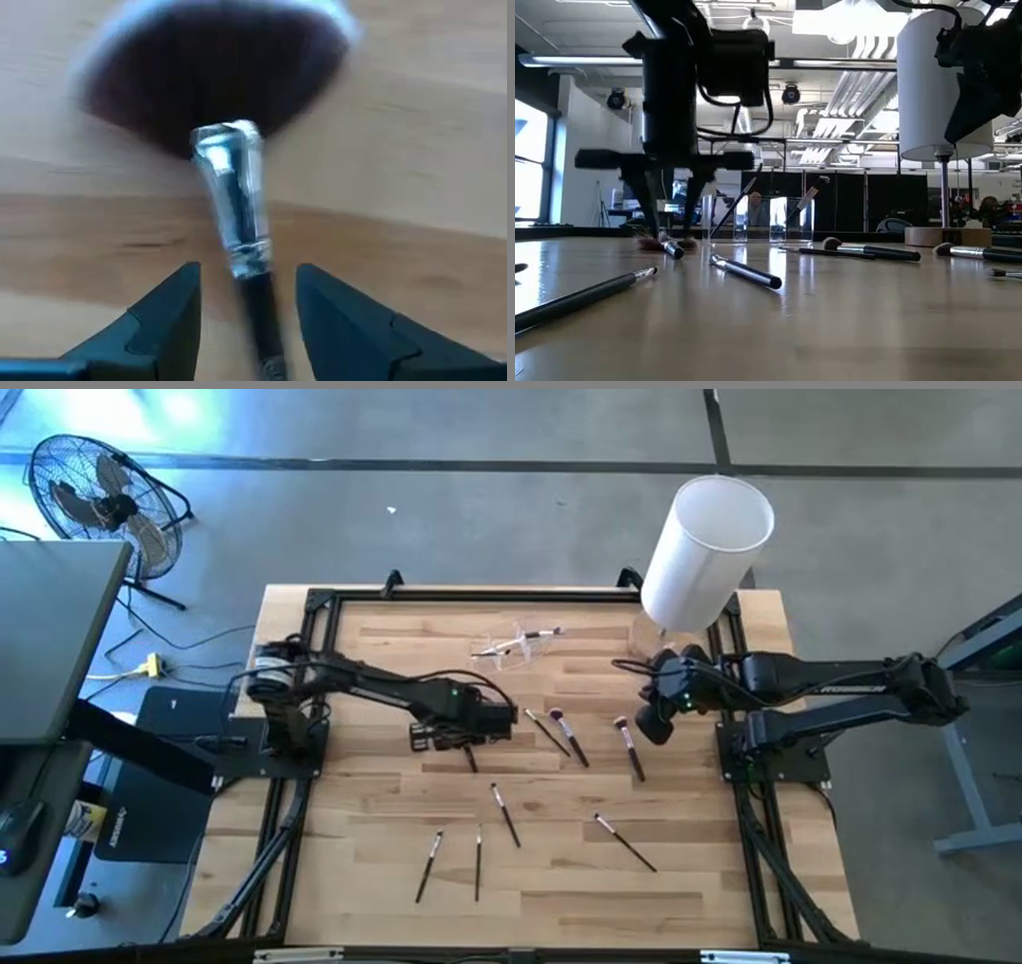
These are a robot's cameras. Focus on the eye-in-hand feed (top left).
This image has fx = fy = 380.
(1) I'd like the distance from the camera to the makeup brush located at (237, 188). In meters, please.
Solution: 0.106 m
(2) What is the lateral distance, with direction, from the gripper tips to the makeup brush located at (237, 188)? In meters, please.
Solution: left 0.006 m
